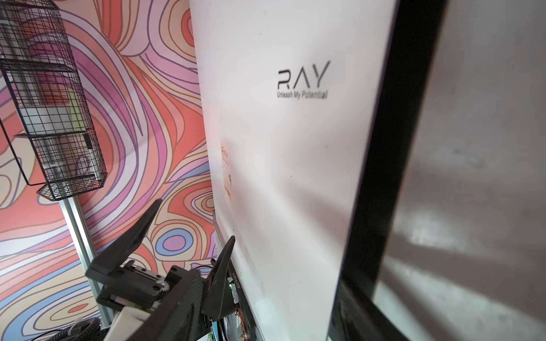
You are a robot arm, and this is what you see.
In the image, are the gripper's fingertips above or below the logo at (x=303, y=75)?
In the image, the gripper's fingertips are below the logo at (x=303, y=75).
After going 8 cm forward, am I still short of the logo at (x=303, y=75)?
Nope
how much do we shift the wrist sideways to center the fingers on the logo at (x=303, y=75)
19 mm to the right, more or less.
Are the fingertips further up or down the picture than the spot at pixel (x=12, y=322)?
In the picture, the fingertips appear further up.
